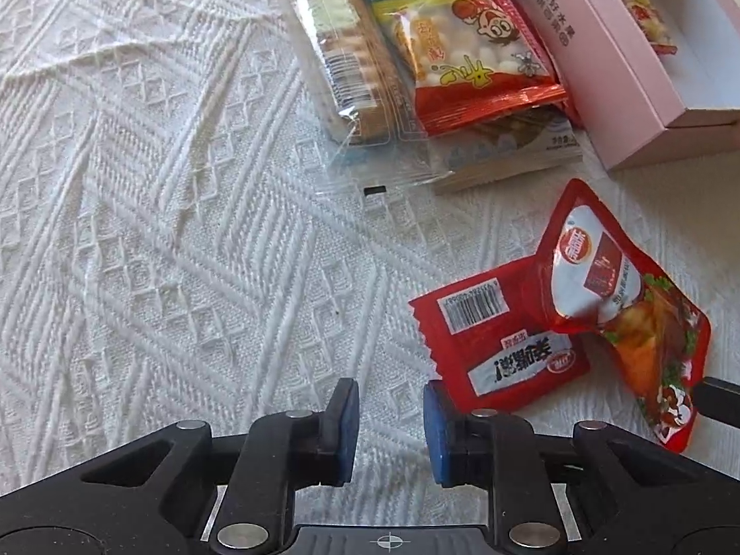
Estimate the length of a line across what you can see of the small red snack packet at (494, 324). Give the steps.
Actual span ≈ 5.8 cm
Edge pixels: (473, 276), (528, 402)
Span in pixels = √((528 - 473)² + (402 - 276)²) = 137 px
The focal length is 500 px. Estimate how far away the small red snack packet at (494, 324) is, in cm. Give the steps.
Depth = focal length × actual span / span in pixels = 500 × 5.8 / 137 = 21.2 cm
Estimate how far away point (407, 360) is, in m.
0.19
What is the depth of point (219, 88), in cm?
20.2
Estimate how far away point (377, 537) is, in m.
0.06
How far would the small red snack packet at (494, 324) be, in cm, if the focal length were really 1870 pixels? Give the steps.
Depth = focal length × actual span / span in pixels = 1870 × 5.8 / 137 = 79.2 cm
